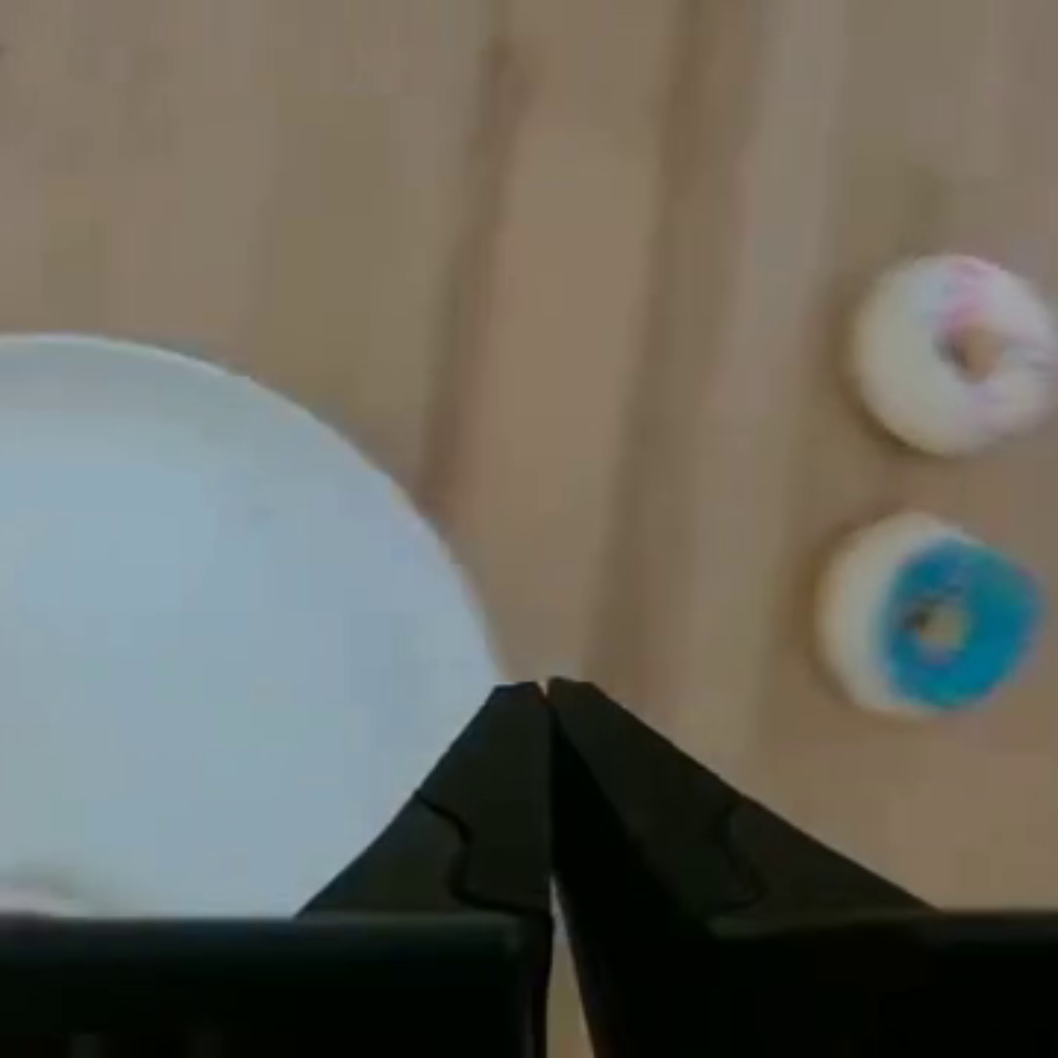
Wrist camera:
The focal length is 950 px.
**Question:** Do you know how wide the tiny blue donut at pixel 930,603 is (centimeters)? Round it.
**Answer:** Approx. 5 cm

